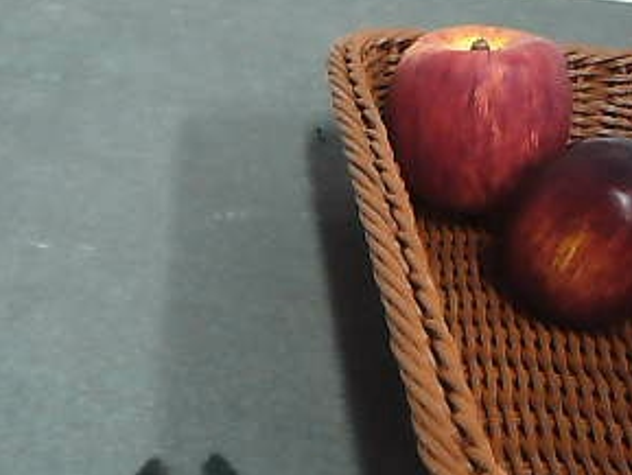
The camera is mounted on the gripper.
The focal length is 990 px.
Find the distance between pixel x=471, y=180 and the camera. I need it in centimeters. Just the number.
38

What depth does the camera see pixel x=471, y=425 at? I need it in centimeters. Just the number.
22

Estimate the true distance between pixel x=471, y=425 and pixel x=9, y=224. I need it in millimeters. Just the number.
216

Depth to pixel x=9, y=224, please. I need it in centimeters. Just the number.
37

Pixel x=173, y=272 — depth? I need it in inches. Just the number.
14

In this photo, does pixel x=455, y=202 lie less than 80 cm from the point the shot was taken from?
Yes.

